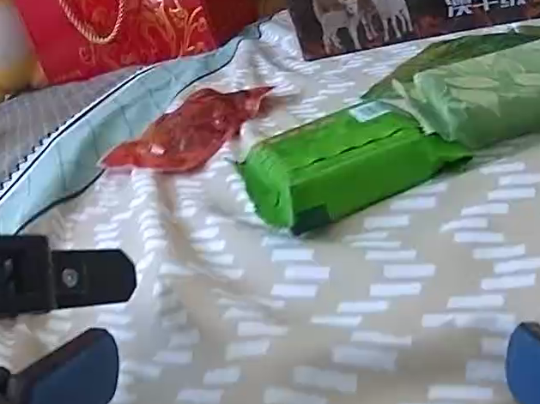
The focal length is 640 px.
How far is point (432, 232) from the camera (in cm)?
19.8
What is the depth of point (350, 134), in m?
0.234
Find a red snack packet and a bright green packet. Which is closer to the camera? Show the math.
Red snack packet: pixel (188, 140), depth ≈ 31.8 cm
Bright green packet: pixel (343, 168), depth ≈ 21.4 cm
Comparison: 21.4 < 31.8
Answer: bright green packet
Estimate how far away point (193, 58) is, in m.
0.501
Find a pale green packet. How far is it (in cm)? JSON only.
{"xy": [511, 80], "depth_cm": 23.0}
